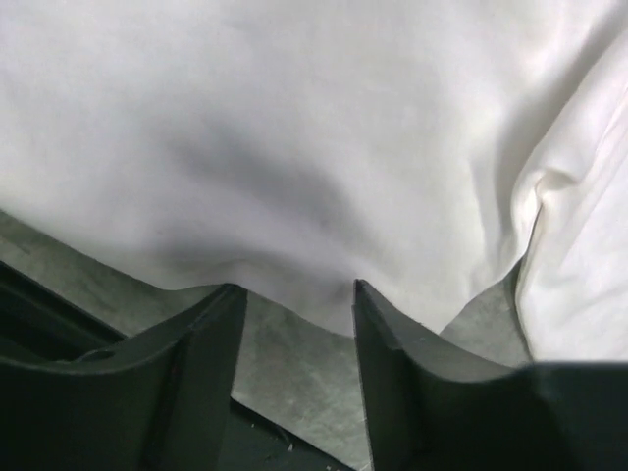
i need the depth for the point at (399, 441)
Roughly 2.7 inches
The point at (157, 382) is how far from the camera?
Roughly 2.7 inches
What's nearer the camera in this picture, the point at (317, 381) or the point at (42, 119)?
The point at (42, 119)
